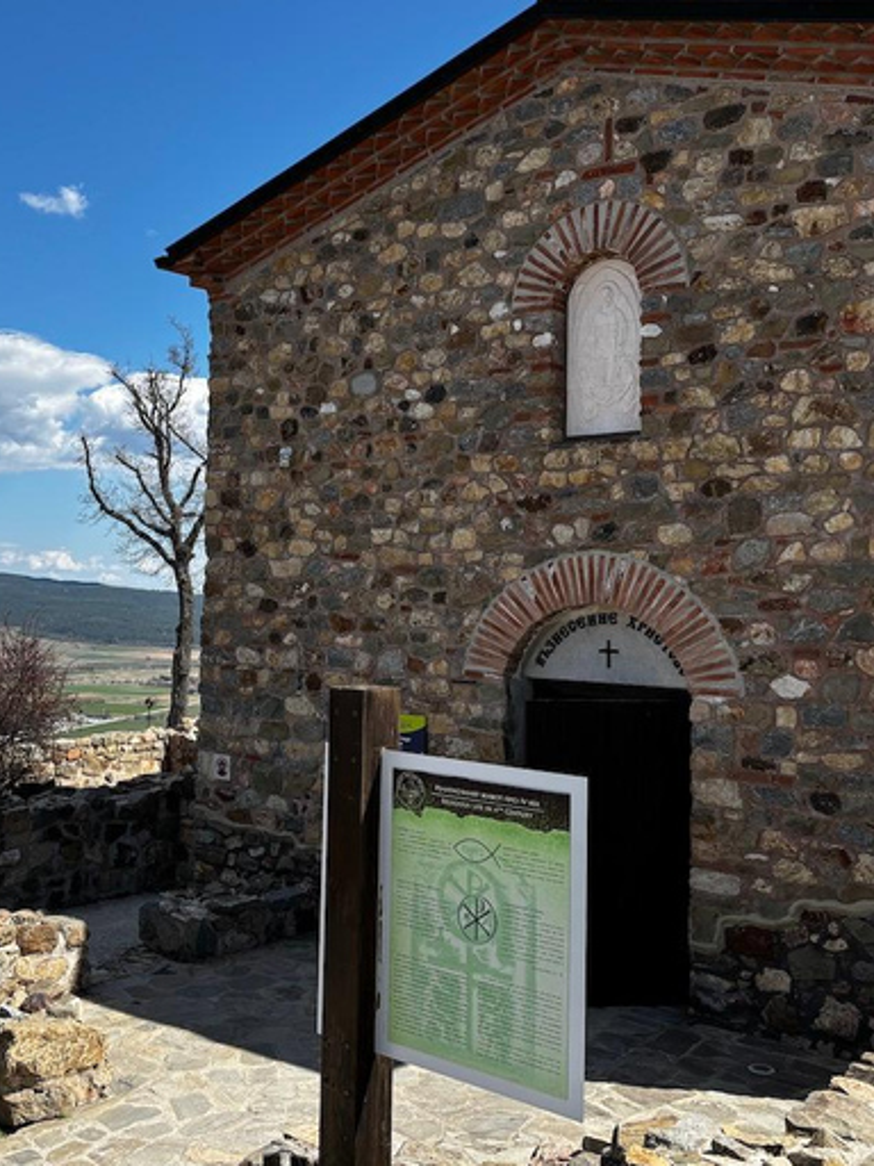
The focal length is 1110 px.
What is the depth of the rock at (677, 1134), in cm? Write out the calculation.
Edge pixels: (648, 1131), (711, 1144)
Actual span ≈ 25.3 cm
Span in the image = √((711 − 648)² + (1144 − 1131)²) = 64 px
Depth = focal length × actual span ÷ span in the image = 1110 × 25.3 ÷ 64 = 438.8 cm
